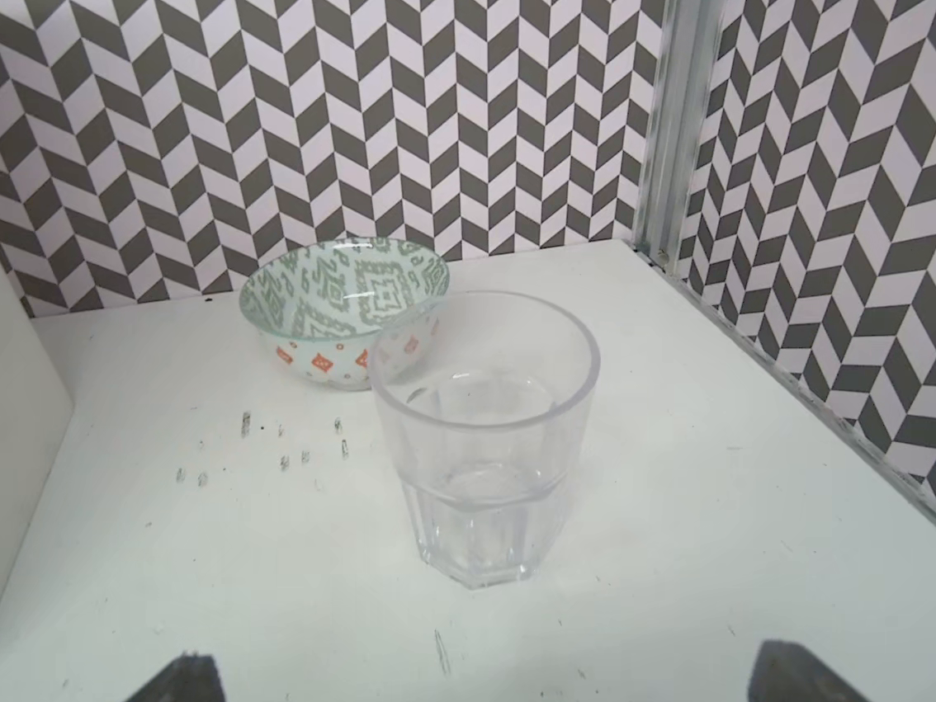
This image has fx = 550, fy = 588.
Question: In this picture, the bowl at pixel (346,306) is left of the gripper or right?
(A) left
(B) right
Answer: (A) left

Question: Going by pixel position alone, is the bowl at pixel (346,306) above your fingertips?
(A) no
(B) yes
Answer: (B) yes

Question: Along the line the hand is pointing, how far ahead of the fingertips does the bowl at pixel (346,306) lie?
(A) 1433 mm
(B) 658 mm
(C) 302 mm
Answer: (C) 302 mm

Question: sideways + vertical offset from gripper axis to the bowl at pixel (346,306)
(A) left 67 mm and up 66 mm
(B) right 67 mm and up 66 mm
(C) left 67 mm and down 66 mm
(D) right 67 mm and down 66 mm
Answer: (C) left 67 mm and down 66 mm

